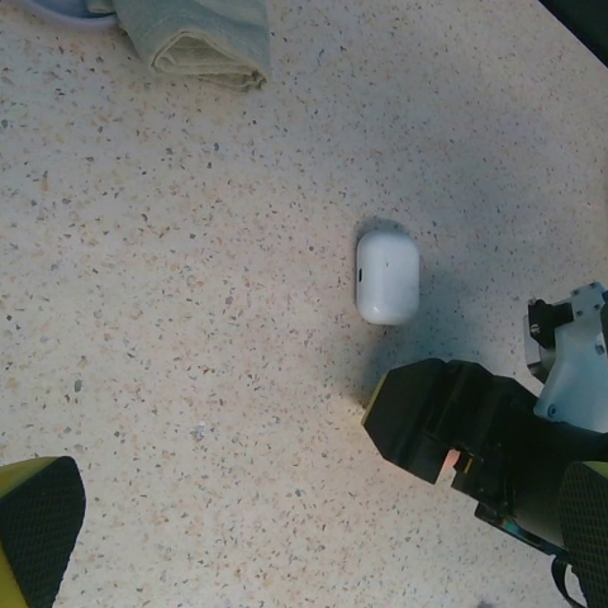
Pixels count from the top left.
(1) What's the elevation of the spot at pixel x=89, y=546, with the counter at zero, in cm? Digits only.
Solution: 0.0
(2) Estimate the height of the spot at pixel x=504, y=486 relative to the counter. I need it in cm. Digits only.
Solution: 9.6
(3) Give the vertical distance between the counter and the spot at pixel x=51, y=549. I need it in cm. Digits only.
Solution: 14.6
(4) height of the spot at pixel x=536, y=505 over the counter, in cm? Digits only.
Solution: 11.2
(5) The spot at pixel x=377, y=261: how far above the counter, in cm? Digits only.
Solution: 1.8
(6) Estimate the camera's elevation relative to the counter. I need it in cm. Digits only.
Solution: 24.8
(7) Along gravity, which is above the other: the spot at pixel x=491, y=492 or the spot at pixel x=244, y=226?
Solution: spot at pixel x=491, y=492
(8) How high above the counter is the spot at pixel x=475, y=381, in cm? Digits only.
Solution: 8.3
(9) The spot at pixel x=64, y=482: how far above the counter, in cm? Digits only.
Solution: 14.4
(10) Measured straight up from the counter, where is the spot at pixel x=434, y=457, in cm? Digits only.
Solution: 6.8
